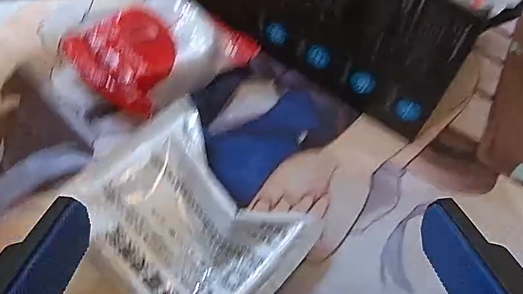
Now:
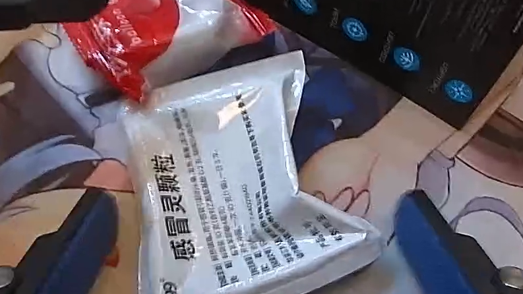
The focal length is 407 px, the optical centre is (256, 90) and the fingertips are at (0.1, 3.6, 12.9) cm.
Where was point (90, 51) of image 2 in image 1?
[89, 73]
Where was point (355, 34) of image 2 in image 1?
[318, 61]
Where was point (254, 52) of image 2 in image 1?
[235, 76]
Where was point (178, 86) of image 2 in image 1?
[173, 106]
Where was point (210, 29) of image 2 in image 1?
[196, 56]
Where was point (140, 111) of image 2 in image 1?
[134, 128]
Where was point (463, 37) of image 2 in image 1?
[409, 65]
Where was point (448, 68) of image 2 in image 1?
[398, 91]
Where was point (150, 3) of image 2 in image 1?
[148, 35]
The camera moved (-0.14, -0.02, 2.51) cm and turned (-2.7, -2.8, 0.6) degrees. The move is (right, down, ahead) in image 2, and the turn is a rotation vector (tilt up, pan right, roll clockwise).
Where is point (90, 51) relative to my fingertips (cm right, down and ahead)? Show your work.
Same point in image 1: (89, 73)
Lens distortion: significant, but it mostly cancels in the depth
Corrected for the turn = (89, 73) rotated by (2.7, 2.8, -0.6) degrees = (111, 56)
Shift in x = 111 − 90 = 21 px
Pixels from centre = 111 − 256 = -145 px
Depth = (focal length × move right − pixels from centre × move ahead) ÷ shift = (407 × (-0.14) − (-145) × 2.51) ÷ 21 = (-56.98 − (-363.95)) ÷ 21 = 306.97 ÷ 21 = 14.6 cm
Right of the camera ≈ -6.4 cm
Down from the camera ≈ -1.5 cm
From the fingertips = (right, down, depth) − fingertips = (-6.4, -1.5, 14.6) − (0.1, 3.6, 12.9) = (-6.5, -5.1, 1.7) cm
Would closing now pinch that exact spot? no
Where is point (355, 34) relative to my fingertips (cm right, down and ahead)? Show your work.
Same point in image 1: (318, 61)
Lens distortion: too large to triangulate
Depth ≈ 14.8 cm
Right of the camera = (x − centre x) × depth ÷ focal length = (355 − 256) × 14.8 ÷ 407 = 3.6 cm
Down from the camera = (y − centre y) × depth ÷ focal length = (34 − 90) × 14.8 ÷ 407 = -2.0 cm
From the fingertips = (right, down, depth) − fingertips = (3.6, -2.0, 14.8) − (0.1, 3.6, 12.9) = (3.5, -5.6, 1.9) cm
Would closing now pinch that exact spot? no
